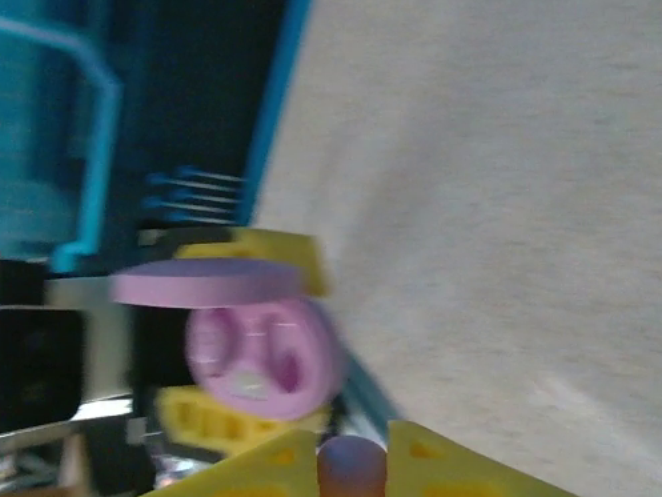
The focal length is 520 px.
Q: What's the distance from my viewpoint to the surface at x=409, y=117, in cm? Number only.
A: 49
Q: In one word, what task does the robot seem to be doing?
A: Grasping
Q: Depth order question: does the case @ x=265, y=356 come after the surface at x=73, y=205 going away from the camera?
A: No
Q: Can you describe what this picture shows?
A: A blurry wrist-camera view shows yellow gripper fingers near the bottom, an open round pink-purple case above them, a light speckled surface on the right, and dark and blue items on the left.
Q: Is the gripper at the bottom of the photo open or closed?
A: Nearly closed, with something rounded between the fingers
